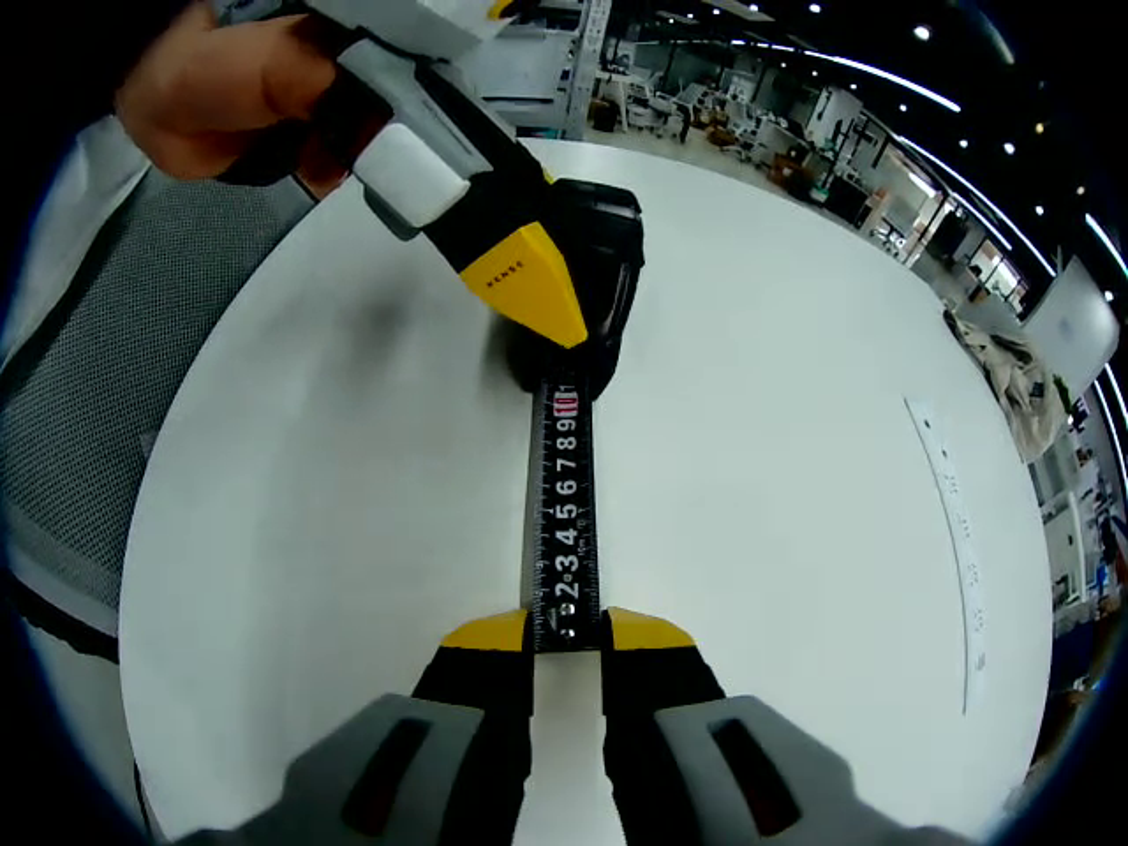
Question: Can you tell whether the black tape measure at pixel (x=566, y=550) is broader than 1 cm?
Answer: Yes.

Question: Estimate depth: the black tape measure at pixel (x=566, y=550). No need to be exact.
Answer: Maybe 12 cm.

